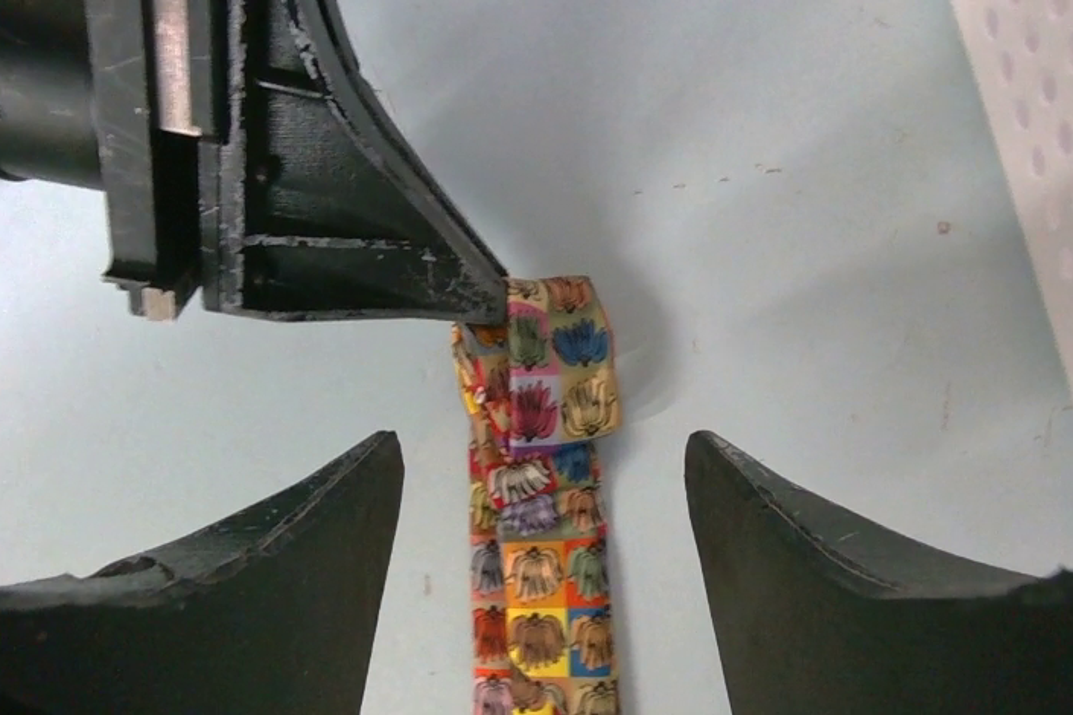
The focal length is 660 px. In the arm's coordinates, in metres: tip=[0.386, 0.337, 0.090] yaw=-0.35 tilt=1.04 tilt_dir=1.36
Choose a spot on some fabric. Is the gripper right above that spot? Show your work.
Fabric: at (534, 364)
Spot straight below the gripper: (587, 449)
Offset right in the picture ≈ -0.012 m
Offset up in the picture ≈ 0.025 m
Picture right, in the arm's axes = (cos(yaw), sin(yaw)) = (cos(-0.35), sin(-0.35)) = (0.939, -0.343)
Picture up, in the arm's axes = (-sin(yaw), cos(yaw)) = (0.343, 0.939)
Move = offset right × picture right + offset up × picture up = -0.012 × (0.939, -0.343) + 0.025 × (0.343, 0.939) = (-0.003, 0.028) m
New position = tip + move = (0.386, 0.337) + (-0.003, 0.028) = (0.383, 0.365) m
Distance to move = √((-0.003)² + 0.028²) = 0.028 m
Lined up (within 0.02 m)? 0.028 ≥ 0.02, so no
